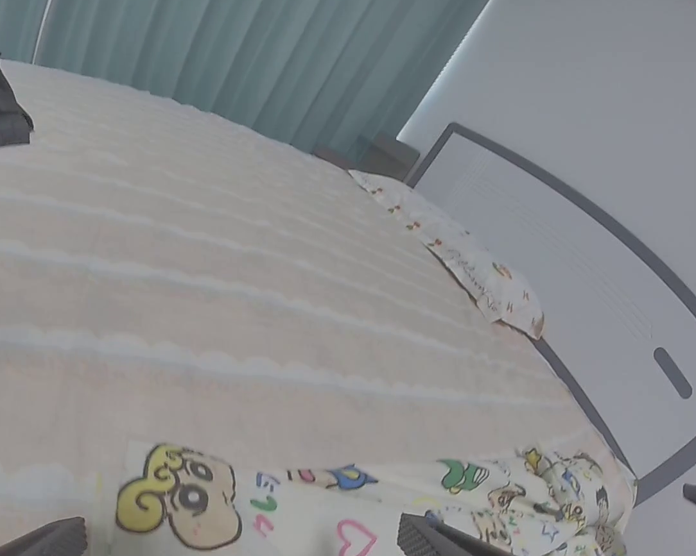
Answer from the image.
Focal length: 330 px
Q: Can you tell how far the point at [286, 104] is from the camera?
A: The point at [286, 104] sits 150.3 cm from the camera.
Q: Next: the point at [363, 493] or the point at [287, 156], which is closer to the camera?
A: Checking the point at [363, 493] against the point at [287, 156], the one with less depth is the point at [363, 493].
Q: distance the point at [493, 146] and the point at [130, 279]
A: The straight-line distance between the point at [493, 146] and the point at [130, 279] is 156.2 cm.
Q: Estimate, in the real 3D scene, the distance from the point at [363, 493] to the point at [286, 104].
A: Going straight from the point at [363, 493] to the point at [286, 104] covers 165.6 cm.
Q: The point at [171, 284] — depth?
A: From the lens, the point at [171, 284] is about 21.0 cm away.
